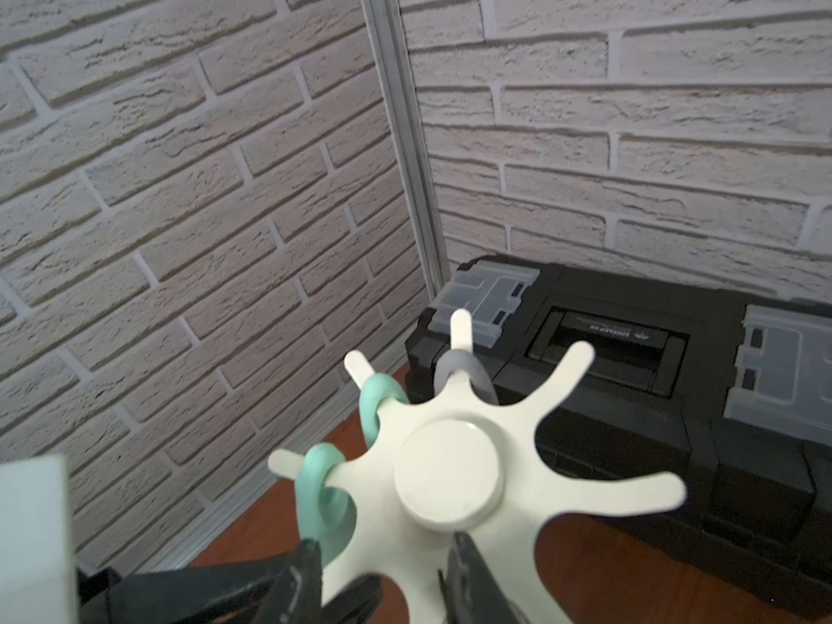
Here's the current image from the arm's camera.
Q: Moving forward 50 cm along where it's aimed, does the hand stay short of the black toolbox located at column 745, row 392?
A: No
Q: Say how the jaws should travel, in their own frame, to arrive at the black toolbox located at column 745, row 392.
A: Go 11.0 in to the right, 4.6 in down and 8.7 in forward.
